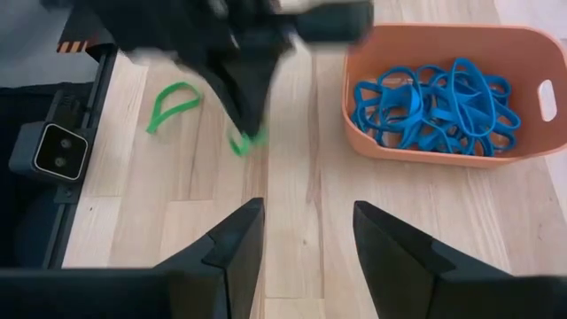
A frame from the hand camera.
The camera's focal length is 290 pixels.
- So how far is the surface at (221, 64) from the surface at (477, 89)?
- Roughly 20.3 centimetres.
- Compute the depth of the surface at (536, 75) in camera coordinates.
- Roughly 22.3 centimetres.
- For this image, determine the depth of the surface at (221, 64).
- Roughly 18.6 centimetres.
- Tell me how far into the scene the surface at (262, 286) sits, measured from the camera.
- Roughly 22.9 centimetres.
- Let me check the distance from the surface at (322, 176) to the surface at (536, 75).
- Roughly 18.4 centimetres.
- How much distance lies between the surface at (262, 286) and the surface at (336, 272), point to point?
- Roughly 6.0 centimetres.
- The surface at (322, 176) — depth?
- Roughly 25.5 centimetres.
